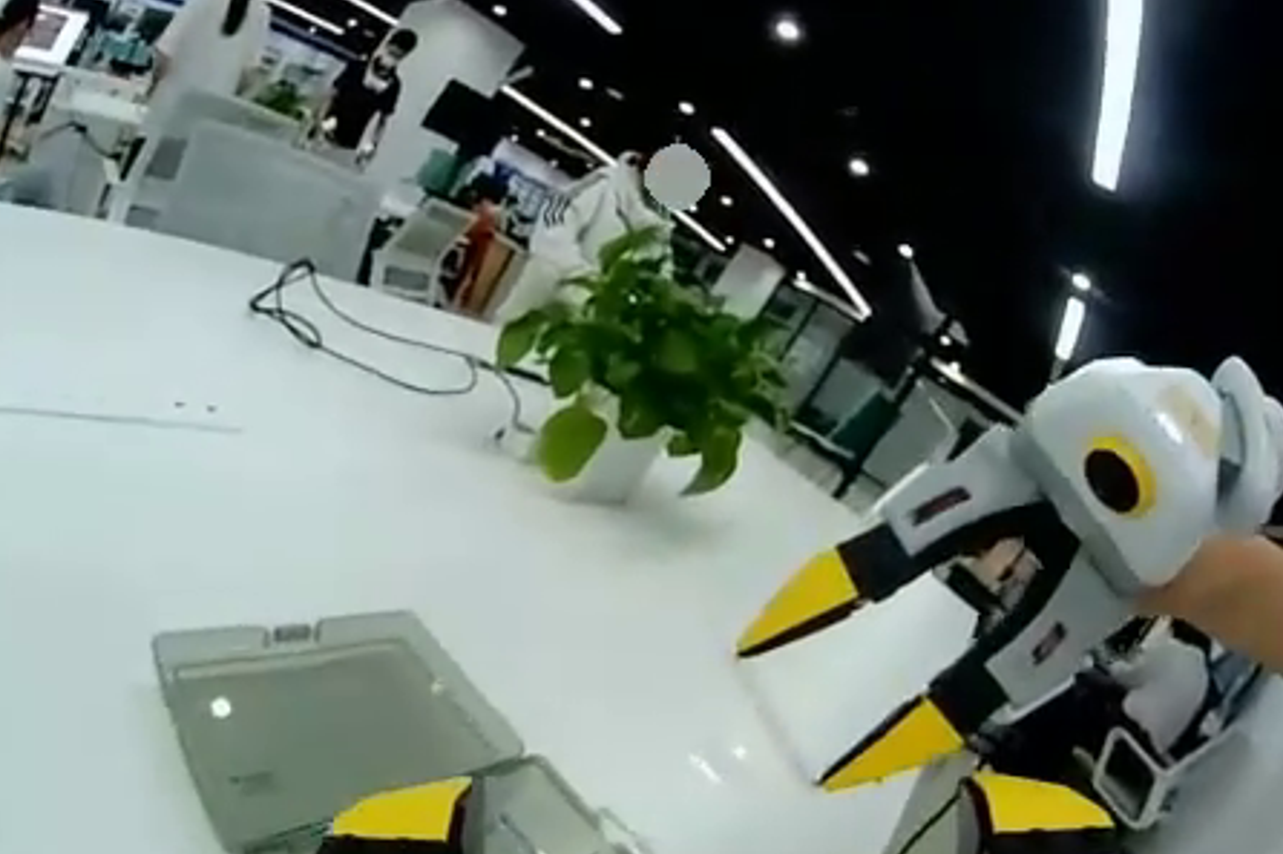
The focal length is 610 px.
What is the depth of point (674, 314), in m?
0.65
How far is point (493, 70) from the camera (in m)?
3.88
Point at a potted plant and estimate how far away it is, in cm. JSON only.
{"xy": [654, 372], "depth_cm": 64.4}
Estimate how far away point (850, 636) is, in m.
0.84
